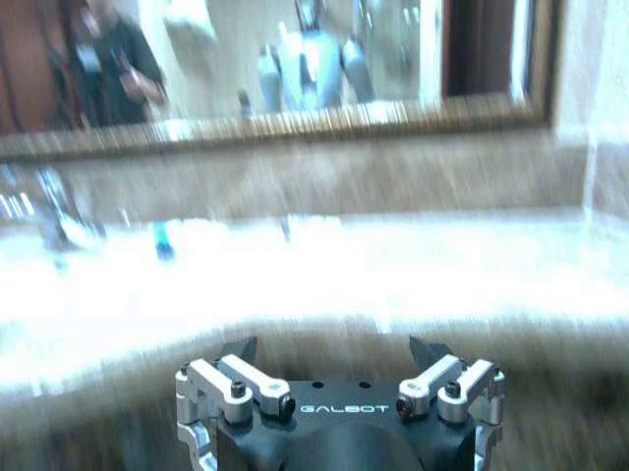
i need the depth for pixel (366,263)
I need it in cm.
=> I'd say 46 cm.
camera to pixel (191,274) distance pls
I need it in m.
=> It's 0.48 m away.
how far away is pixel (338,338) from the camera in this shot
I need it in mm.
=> It's 360 mm away.
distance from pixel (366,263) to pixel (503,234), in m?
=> They're about 0.26 m apart.
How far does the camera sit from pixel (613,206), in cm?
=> I'd estimate 55 cm.
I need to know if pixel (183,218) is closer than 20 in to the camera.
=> No.
